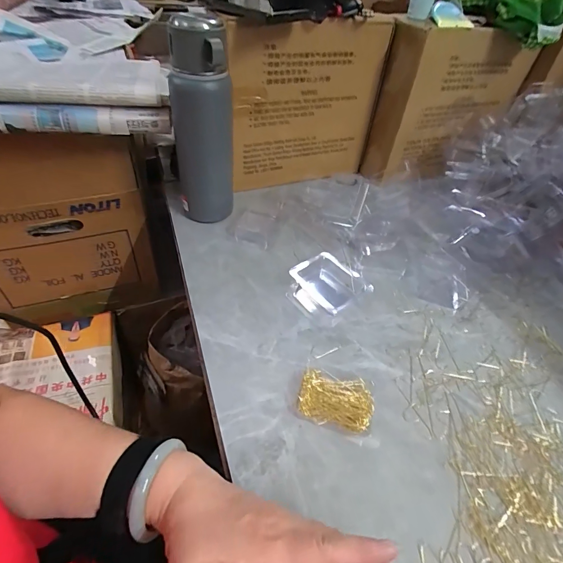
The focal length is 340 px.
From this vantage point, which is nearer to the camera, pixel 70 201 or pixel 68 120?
pixel 68 120

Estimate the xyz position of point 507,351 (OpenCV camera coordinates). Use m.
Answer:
(0.275, 0.083, 0.424)

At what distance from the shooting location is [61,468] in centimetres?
28.2

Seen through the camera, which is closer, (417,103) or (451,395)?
(451,395)

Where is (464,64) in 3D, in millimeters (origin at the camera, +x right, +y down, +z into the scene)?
(307, -366, 536)

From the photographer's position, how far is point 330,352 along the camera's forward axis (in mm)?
403

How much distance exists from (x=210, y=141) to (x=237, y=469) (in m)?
0.400

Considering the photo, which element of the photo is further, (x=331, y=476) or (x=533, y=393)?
(x=533, y=393)

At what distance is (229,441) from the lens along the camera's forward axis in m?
0.330

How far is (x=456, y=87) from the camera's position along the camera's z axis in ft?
1.842

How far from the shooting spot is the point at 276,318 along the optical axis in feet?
1.415

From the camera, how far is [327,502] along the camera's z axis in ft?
0.993

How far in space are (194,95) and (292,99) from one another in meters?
0.188

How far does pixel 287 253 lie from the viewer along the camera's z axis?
1.704 feet

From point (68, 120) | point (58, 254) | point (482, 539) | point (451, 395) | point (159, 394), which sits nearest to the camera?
point (482, 539)

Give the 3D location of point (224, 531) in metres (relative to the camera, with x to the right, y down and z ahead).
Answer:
(-0.037, 0.159, 0.234)

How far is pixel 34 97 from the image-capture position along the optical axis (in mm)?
416

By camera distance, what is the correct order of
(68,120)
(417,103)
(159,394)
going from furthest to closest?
(159,394), (417,103), (68,120)

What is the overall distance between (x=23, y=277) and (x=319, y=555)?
28.04 inches

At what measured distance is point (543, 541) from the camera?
298mm

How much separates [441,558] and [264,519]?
0.153 metres

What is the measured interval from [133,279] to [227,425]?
0.540 meters
